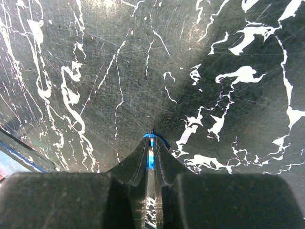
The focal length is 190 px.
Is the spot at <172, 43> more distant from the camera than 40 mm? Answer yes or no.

yes

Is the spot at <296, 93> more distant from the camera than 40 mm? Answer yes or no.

yes

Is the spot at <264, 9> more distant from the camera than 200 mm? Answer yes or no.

no

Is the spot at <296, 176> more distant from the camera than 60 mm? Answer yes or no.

yes

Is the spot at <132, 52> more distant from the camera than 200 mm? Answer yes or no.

no

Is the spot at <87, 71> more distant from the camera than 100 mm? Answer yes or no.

yes

